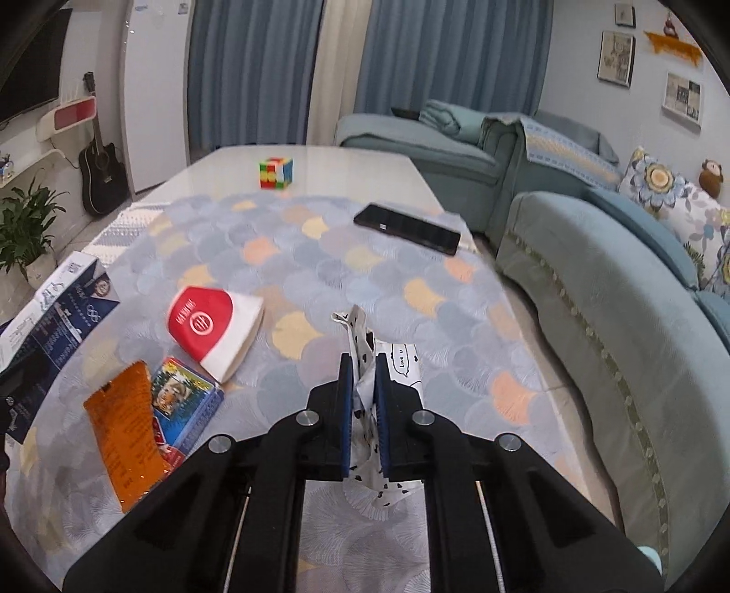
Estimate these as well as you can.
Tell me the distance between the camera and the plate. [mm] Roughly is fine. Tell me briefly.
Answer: No plate in view, so I can't say.
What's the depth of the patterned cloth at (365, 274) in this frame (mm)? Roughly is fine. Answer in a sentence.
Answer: In camera coordinates, the patterned cloth at (365, 274) has a depth of 334 millimetres.
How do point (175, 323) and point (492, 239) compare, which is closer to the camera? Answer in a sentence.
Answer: Of point (492, 239) and point (175, 323), the one nearer the lens is point (175, 323).
